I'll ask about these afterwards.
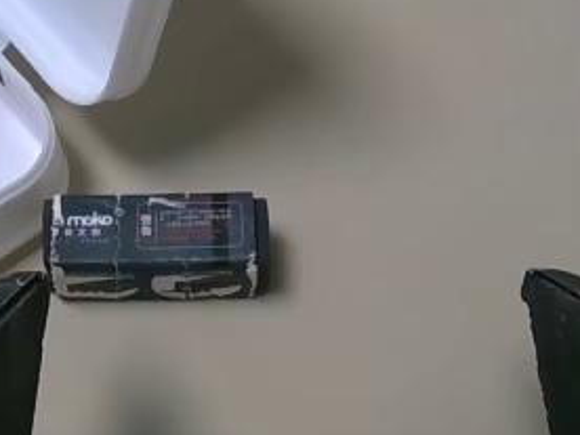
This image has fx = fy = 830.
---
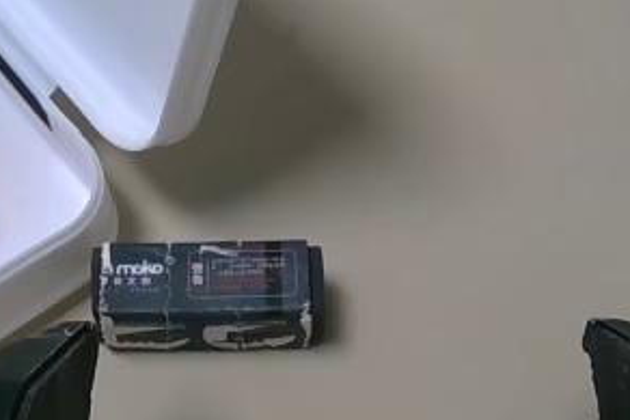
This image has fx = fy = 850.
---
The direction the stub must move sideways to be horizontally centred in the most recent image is right.
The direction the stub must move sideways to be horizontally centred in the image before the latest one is right.
